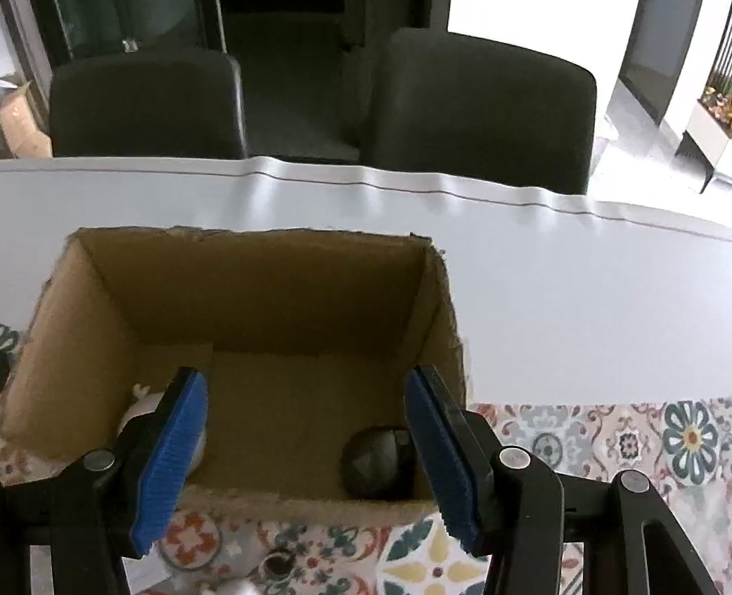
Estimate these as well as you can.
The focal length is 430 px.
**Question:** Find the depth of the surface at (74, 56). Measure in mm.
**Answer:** 1212

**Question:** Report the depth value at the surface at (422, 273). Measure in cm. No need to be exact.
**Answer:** 26

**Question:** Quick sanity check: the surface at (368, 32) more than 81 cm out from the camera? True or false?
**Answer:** true

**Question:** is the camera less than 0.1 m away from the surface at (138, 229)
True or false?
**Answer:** false

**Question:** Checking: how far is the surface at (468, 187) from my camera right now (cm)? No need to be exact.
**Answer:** 51

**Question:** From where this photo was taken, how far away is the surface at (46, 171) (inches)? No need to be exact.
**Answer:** 20

